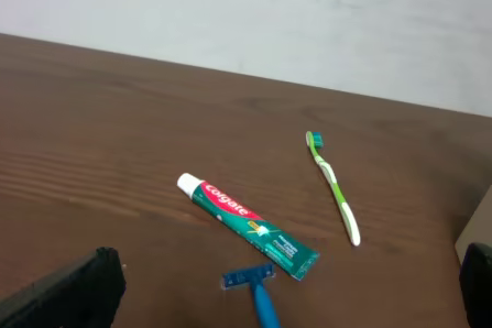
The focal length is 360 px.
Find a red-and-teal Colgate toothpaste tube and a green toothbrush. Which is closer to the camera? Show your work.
Red-and-teal Colgate toothpaste tube: at (294, 257), depth ≈ 29.2 cm
Green toothbrush: at (314, 138), depth ≈ 45.4 cm
Compare the depths: 29.2 < 45.4
Closer: red-and-teal Colgate toothpaste tube
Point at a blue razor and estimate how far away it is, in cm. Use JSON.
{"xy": [252, 275], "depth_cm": 28.1}
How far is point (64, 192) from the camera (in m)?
0.32
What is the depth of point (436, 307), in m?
0.29
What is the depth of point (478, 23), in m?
0.55
